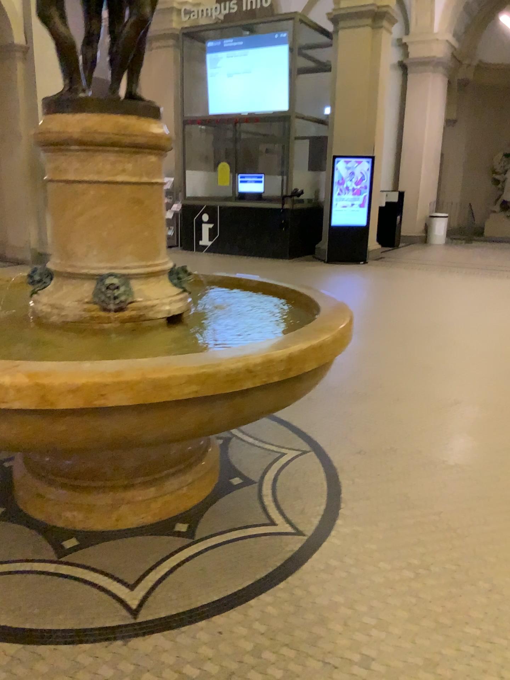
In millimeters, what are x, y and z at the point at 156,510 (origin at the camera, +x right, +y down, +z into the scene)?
(-371, 678, 2148)

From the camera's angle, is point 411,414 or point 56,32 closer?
point 56,32

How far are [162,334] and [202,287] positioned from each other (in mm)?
459

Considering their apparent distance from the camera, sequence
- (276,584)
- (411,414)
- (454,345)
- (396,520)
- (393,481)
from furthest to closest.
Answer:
(454,345), (411,414), (393,481), (396,520), (276,584)

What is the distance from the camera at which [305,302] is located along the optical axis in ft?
8.38

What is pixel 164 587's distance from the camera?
1.79 metres

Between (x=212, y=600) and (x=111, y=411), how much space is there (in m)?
0.72

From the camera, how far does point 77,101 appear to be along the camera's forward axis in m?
2.01

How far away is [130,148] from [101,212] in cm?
25

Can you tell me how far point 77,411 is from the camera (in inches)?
57.0

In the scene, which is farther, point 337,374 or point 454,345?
point 454,345

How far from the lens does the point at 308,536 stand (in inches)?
81.5

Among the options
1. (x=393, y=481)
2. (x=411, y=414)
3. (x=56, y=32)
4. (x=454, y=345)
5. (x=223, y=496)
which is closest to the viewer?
(x=56, y=32)

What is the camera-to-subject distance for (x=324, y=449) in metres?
2.79

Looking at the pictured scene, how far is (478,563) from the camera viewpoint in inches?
77.3

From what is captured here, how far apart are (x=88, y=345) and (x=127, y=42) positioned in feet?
3.63

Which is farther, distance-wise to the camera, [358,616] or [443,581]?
[443,581]

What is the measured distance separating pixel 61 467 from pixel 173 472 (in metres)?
0.43

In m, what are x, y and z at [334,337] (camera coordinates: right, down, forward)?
(0.26, 0.02, 1.82)

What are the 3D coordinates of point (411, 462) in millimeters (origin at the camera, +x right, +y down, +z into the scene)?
(749, 615, 2670)

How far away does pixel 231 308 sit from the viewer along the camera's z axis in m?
2.44

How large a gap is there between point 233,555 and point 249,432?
994 mm

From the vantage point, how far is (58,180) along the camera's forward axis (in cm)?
206
